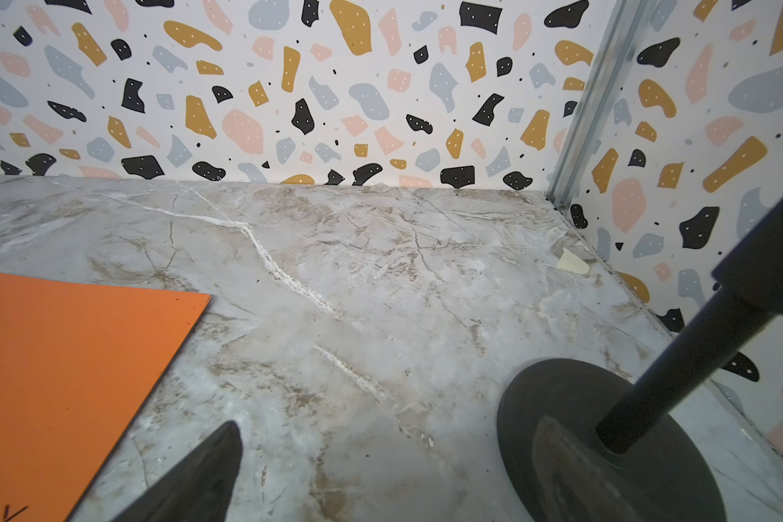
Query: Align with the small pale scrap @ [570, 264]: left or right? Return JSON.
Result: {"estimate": "right"}
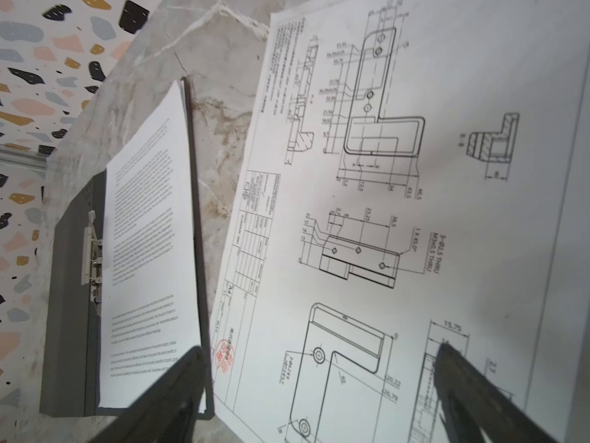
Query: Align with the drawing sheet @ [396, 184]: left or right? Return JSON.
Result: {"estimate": "right"}
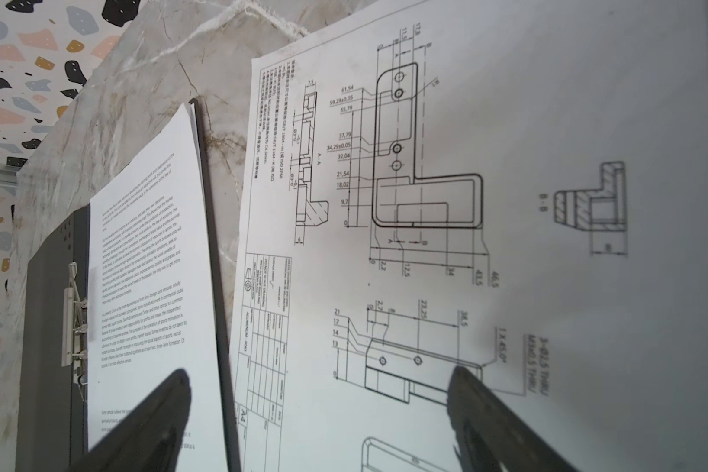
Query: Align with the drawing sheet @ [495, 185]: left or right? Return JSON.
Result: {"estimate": "right"}
